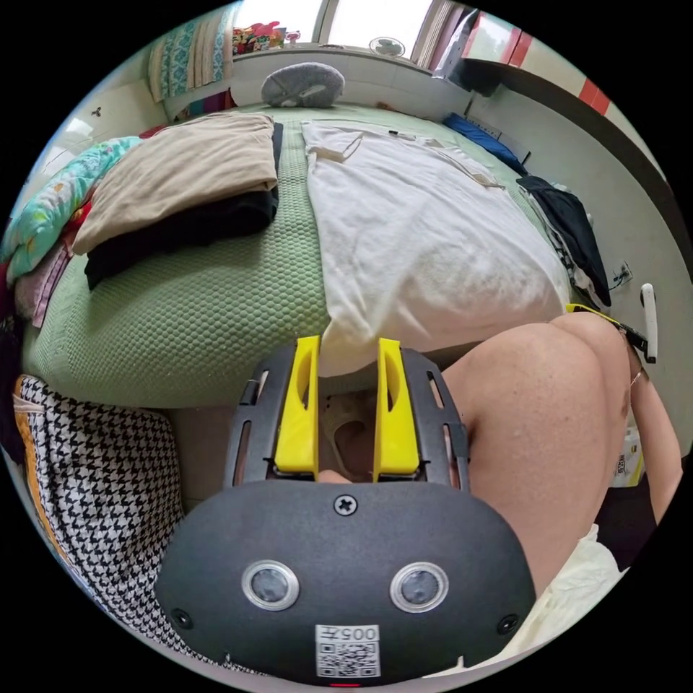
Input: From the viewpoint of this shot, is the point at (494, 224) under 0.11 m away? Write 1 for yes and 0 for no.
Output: 0
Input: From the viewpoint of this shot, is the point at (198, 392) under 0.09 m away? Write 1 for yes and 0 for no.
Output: 0
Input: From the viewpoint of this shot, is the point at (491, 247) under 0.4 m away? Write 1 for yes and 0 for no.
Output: 1
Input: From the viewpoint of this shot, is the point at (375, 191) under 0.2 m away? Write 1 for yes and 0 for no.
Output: 0
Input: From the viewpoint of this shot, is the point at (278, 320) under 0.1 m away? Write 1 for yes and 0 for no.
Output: 0
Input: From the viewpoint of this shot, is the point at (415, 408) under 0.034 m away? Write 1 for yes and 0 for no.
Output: 0
